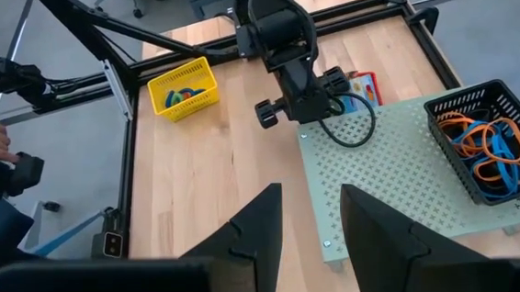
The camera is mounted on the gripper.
### Relative to the black basket located at (489, 95), where is the yellow basket located at (191, 75) along the camera's left/right, up/down and forward/back axes? I need it in centimeters. No need to be exact. Use signs: + is right and up and forward. Return JSON.
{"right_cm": -53, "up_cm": 11, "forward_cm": 32}

### Is a finger opening of 8 centimetres wide enough for the yellow basket located at (191, 75)? Return JSON.
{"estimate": false}

